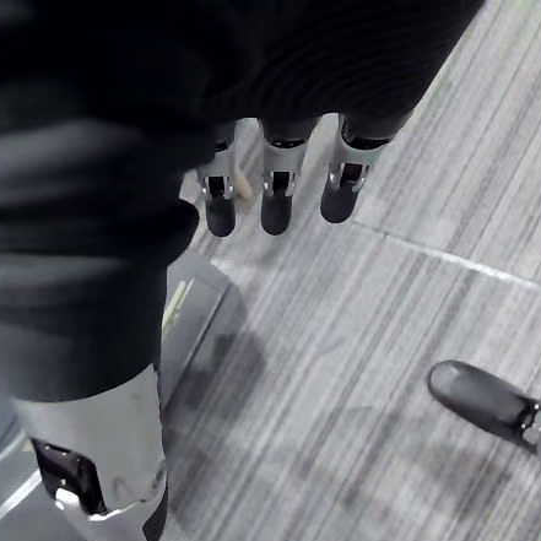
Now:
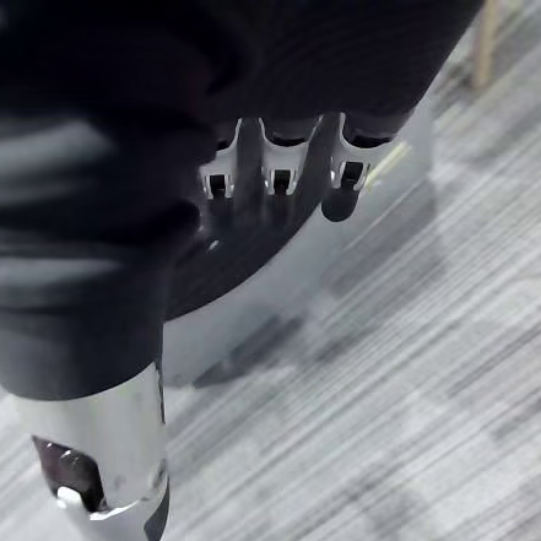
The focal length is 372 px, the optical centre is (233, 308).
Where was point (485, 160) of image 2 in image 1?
[268, 258]
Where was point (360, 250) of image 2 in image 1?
[198, 360]
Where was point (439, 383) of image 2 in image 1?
[291, 467]
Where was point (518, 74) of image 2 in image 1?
hidden
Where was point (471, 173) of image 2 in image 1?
[262, 272]
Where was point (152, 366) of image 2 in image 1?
on the gripper
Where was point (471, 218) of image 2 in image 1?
[273, 311]
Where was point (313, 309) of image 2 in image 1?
[177, 429]
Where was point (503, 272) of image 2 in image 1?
[308, 352]
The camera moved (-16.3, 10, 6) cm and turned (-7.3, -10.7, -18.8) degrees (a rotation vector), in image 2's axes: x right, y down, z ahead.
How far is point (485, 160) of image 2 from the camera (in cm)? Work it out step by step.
Same point in image 1: (268, 258)
Lens distortion: small
Corrected for the turn = (268, 258) rotated by (7.3, 10.7, 18.8) degrees = (364, 233)
Disparity in x = 364 − 485 = -121 px
Pixels from centre = 364 − 233 = 131 px
Depth = (focal length × move right − pixels from centre × move ahead) ÷ disparity = (372 × (-16.3) − 131 × 6) ÷ (-121) = (-6063.6 − 786) ÷ (-121) = -6849.6 ÷ (-121) = 56.6 cm
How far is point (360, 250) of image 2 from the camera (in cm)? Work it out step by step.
Same point in image 1: (198, 360)
Lens distortion: small
Corrected for the turn = (198, 360) rotated by (7.3, 10.7, 18.8) degrees = (259, 310)
Disparity in x = 259 − 360 = -101 px
Pixels from centre = 259 − 233 = 26 px
Depth = (focal length × move right − pixels from centre × move ahead) ÷ disparity = (372 × (-16.3) − 26 × 6) ÷ (-101) = (-6063.6 − 156) ÷ (-101) = -6219.6 ÷ (-101) = 61.6 cm
